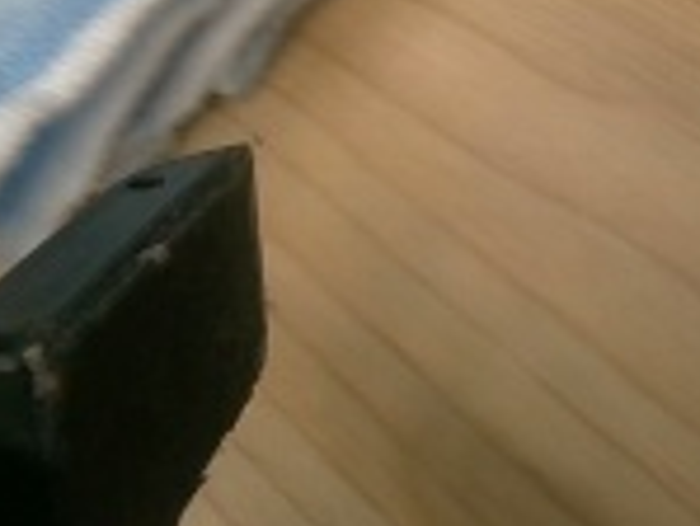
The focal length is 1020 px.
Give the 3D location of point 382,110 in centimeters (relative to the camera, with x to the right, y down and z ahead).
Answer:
(0.5, -2.1, 14.0)

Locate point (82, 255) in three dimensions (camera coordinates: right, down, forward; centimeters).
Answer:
(-1.9, -0.1, 8.0)

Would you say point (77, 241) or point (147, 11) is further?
point (147, 11)

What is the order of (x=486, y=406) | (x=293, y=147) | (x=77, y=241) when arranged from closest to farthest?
(x=77, y=241) < (x=486, y=406) < (x=293, y=147)

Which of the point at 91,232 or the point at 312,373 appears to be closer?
the point at 91,232

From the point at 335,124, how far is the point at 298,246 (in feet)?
0.059

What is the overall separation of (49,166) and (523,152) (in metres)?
0.061

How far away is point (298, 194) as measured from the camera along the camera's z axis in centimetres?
13.9

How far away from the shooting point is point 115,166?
14.6 cm

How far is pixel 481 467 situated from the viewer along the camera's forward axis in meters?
0.119

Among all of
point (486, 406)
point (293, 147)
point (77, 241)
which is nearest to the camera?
point (77, 241)

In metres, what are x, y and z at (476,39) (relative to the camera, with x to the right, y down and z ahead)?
(0.018, -0.031, 0.141)

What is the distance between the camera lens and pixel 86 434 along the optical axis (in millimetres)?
73

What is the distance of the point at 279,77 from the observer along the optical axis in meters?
0.147

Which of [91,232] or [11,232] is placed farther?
[11,232]

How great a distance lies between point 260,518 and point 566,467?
35mm

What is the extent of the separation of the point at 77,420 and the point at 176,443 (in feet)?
0.048

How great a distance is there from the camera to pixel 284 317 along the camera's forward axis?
132mm

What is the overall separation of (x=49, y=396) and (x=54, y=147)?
0.078m

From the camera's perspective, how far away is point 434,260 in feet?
0.426

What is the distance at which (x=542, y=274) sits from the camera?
0.411ft

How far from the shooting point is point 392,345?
0.127 metres

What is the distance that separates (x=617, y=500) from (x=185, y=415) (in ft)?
0.171
